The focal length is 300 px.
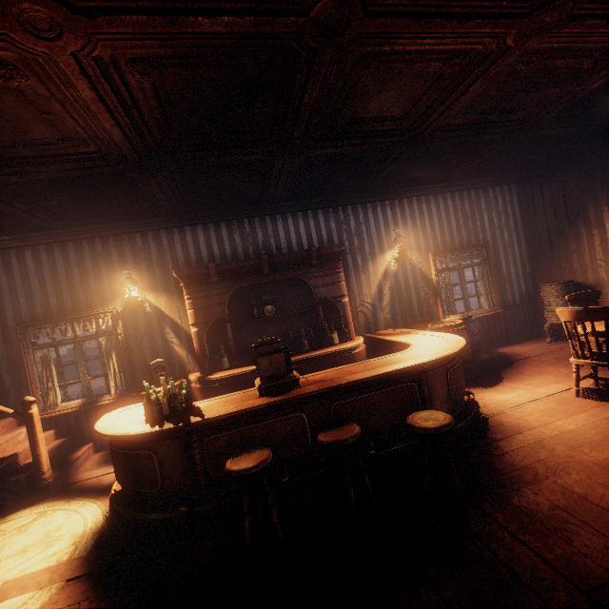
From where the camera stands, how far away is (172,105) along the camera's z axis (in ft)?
9.23

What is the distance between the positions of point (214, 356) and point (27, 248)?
370 centimetres

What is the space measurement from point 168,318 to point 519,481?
218 inches

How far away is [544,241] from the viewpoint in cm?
700

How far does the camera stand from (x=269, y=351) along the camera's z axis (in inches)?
138

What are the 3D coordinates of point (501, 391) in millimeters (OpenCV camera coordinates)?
(3032, 1337, 4676)

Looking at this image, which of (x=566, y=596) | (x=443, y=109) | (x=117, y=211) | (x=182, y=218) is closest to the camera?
(x=566, y=596)

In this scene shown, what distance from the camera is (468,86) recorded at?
11.1ft

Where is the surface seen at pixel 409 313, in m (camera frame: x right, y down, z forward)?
(2.33, 0.20, 6.76)

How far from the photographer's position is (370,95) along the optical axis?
3.23 metres

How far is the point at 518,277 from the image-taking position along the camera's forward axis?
7.38m

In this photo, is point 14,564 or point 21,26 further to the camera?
point 14,564

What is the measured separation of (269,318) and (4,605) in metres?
4.25

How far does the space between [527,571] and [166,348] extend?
5559mm

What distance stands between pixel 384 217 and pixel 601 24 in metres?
4.04

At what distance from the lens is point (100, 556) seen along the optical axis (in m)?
2.76

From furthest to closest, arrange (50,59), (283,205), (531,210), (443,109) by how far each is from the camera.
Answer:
(531,210)
(283,205)
(443,109)
(50,59)

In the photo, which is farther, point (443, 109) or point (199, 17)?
point (443, 109)

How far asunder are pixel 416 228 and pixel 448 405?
4329mm

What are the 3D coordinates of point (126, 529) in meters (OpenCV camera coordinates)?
(-1.82, 2.29, 3.10)

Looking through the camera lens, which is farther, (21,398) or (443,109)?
(21,398)

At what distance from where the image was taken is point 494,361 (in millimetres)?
6109

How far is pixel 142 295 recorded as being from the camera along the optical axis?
563 cm
